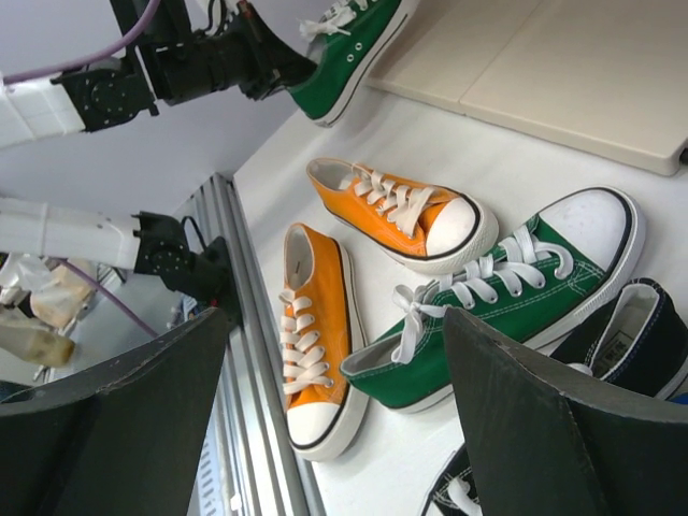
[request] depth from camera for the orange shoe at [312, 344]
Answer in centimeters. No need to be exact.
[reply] About 41 cm.
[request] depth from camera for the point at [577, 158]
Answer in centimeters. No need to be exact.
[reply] About 38 cm.
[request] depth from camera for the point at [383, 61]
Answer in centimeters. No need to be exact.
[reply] About 61 cm.
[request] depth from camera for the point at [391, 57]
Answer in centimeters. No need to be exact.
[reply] About 61 cm.
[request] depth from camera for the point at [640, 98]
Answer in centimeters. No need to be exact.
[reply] About 34 cm.
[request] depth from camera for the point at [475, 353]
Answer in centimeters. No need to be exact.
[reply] About 12 cm.
